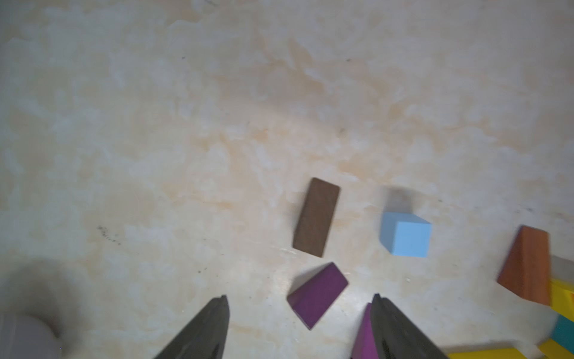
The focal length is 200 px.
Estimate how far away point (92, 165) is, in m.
0.20
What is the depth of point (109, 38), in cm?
17.6
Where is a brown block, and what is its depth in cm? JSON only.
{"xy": [314, 225], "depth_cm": 18.5}
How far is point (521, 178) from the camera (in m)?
0.19
